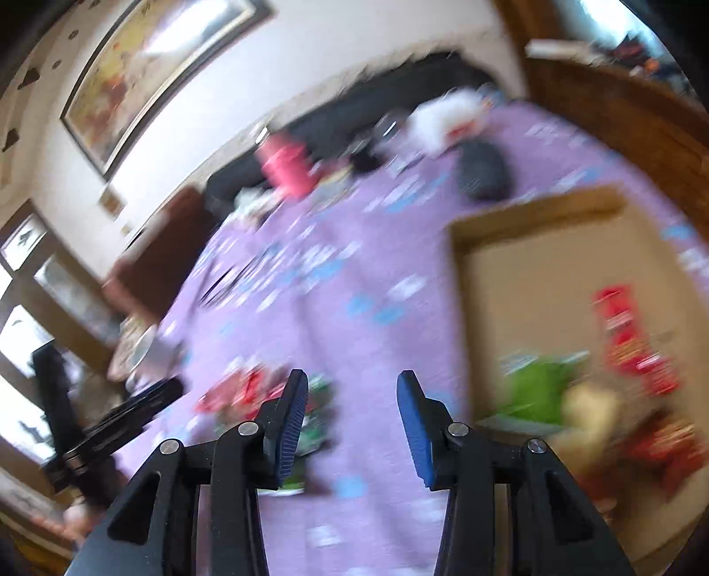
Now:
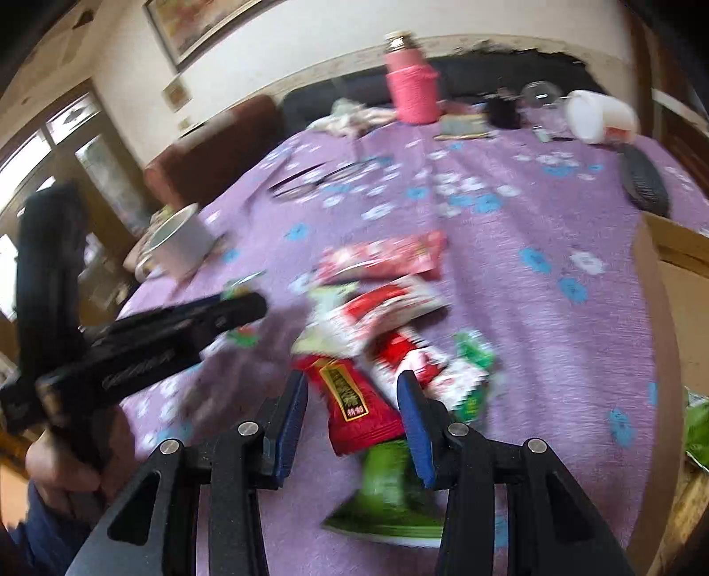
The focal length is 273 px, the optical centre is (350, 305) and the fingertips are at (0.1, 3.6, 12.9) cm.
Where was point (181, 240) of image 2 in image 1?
[152, 357]
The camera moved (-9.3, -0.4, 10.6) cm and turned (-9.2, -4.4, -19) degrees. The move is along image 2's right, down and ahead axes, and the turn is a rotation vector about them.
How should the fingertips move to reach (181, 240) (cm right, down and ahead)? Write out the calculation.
Same point in image 1: (152, 357)
Lens distortion: too large to triangulate
Depth by eye ≈ 26.4 cm
Right of the camera ≈ -19.5 cm
Down from the camera ≈ -7.5 cm
From the fingertips = (right, down, depth) - fingertips = (-19.5, -7.5, 26.4) - (0.1, 3.6, 12.9) = (-19.6, -11.1, 13.5) cm
Would closing now pinch that exact spot? no
